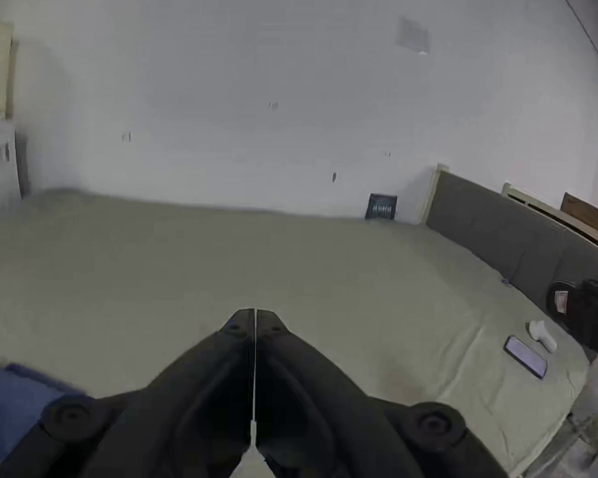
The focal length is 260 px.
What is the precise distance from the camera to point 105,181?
961mm

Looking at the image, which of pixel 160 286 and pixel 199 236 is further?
pixel 199 236

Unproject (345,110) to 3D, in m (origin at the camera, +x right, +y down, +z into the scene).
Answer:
(0.227, -0.572, 1.082)

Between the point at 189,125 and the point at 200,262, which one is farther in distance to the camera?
the point at 189,125

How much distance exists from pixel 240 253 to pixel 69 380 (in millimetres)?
572

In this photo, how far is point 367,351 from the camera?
0.523m

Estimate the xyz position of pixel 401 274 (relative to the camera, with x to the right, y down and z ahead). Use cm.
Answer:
(34.2, 12.3, 83.9)

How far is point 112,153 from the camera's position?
918 mm

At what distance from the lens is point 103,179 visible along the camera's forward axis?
954mm

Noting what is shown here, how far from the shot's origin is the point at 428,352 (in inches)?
21.05

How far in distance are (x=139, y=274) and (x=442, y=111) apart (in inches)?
60.46

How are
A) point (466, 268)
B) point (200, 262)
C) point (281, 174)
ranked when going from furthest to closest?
point (281, 174), point (466, 268), point (200, 262)

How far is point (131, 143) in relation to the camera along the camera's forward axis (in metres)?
0.924

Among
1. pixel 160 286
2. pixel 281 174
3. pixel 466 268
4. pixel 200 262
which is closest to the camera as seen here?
pixel 160 286

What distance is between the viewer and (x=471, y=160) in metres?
1.358

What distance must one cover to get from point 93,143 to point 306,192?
103.4 centimetres

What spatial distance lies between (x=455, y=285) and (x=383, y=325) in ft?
1.281

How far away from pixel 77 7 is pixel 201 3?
2.062 feet

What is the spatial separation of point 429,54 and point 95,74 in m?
1.629

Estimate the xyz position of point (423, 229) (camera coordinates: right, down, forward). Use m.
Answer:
(0.640, -0.032, 1.268)

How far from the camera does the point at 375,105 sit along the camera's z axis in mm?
1100

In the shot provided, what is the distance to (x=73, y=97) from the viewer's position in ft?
2.455

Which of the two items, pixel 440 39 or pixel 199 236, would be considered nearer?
pixel 199 236
